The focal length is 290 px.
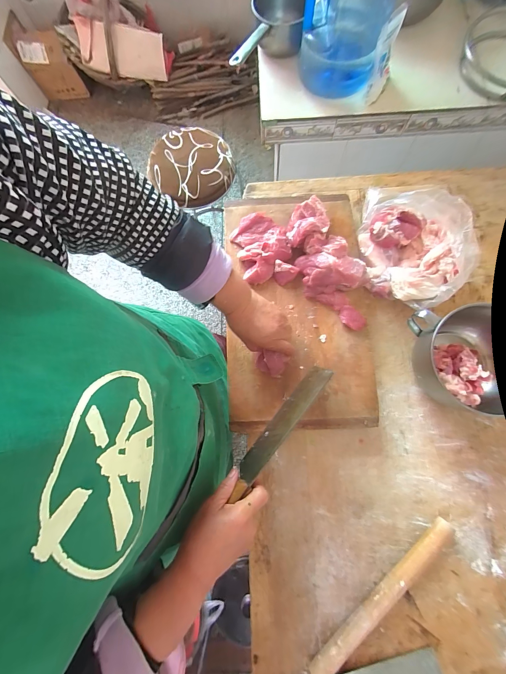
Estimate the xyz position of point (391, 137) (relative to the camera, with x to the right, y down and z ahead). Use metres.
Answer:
(0.407, -0.585, 0.841)

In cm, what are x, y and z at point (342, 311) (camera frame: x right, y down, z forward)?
(15.4, -4.4, 49.1)

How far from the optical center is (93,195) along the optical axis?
0.804 ft

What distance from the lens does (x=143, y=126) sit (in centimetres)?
167.1

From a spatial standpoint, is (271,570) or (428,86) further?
(428,86)

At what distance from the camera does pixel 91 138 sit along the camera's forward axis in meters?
0.26

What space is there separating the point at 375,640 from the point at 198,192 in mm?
1140

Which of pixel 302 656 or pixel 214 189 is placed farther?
pixel 214 189

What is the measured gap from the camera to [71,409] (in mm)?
149

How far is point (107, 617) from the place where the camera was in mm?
258

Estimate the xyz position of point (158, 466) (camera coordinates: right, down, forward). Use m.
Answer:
(-0.077, 0.106, 0.235)

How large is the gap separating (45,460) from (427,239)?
0.62m

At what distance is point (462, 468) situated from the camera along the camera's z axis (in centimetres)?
47.8

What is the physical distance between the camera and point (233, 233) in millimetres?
534

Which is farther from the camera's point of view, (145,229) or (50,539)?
(145,229)

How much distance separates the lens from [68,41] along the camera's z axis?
4.845ft

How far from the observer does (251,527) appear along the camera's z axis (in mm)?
324

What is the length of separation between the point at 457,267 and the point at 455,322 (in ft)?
0.31

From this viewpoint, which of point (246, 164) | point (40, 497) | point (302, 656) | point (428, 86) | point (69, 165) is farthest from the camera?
point (246, 164)

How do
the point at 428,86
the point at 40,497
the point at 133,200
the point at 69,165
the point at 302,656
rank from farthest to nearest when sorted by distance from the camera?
1. the point at 428,86
2. the point at 302,656
3. the point at 133,200
4. the point at 69,165
5. the point at 40,497

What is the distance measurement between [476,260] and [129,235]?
54.1cm

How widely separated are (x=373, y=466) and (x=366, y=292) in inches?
12.13

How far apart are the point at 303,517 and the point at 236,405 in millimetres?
213
